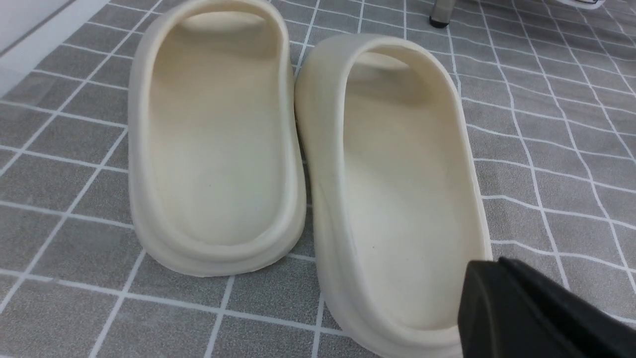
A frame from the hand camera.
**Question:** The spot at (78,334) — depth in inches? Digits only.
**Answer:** 7.9

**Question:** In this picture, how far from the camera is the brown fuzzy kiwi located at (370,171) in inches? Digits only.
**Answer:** No brown fuzzy kiwi in this image

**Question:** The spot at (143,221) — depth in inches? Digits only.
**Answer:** 8.8

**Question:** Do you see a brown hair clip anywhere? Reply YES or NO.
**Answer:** NO

